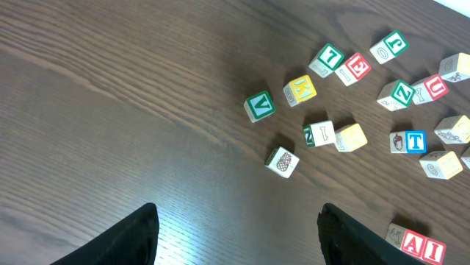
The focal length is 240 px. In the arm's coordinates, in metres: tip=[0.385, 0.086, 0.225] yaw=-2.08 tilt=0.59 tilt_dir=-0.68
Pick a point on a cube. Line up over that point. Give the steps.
Cube: pixel (328, 58)
Going straight down, the gripper lands at: (216, 178)
Gap right in the image ≈ 0.147 m
Gap up in the image ≈ 0.163 m
Image right, in the arm's axes = (cos(yaw), sin(yaw)) = (cos(-2.08), sin(-2.08)) = (-0.487, -0.873)
Image up, in the arm's axes = (-sin(yaw), cos(yaw)) = (0.873, -0.487)
Move = gap right * image right + gap up * image up = 0.147 * (-0.487, -0.873) + 0.163 * (0.873, -0.487) = (0.071, -0.208) m
Goal = tip + move = (0.385, 0.086) + (0.071, -0.208) = (0.456, -0.122) m
Distance to move = sqrt(0.071^2 + (-0.208)^2) = 0.220 m
Lined up to begin with (within 0.02 m)? 0.220 >= 0.02, so no
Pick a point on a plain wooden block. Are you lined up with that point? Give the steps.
Plain wooden block: pixel (441, 165)
Going straight down, the gripper lands at: (216, 178)
Gap right in the image ≈ 0.308 m
Gap up in the image ≈ 0.019 m
Image right, in the arm's axes = (cos(yaw), sin(yaw)) = (cos(-2.08), sin(-2.08)) = (-0.487, -0.873)
Image up, in the arm's axes = (-sin(yaw), cos(yaw)) = (0.873, -0.487)
Move = gap right * image right + gap up * image up = 0.308 * (-0.487, -0.873) + 0.019 * (0.873, -0.487) = (-0.133, -0.278) m
Goal = tip + move = (0.385, 0.086) + (-0.133, -0.278) = (0.252, -0.192) m
Distance to move = sqrt((-0.133)^2 + (-0.278)^2) = 0.308 m
Lined up (within 0.02 m)? 0.308 >= 0.02, so no
